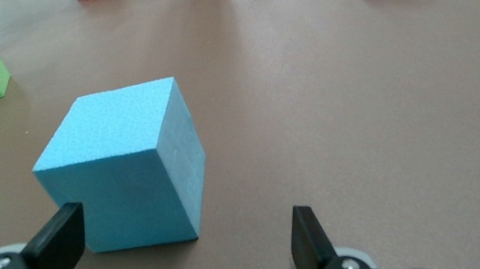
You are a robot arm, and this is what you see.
The hand-frame displacement from the fingertips to the block @ column 126, row 169 is 2.7 cm left, 2.3 cm up and 0.7 cm back.
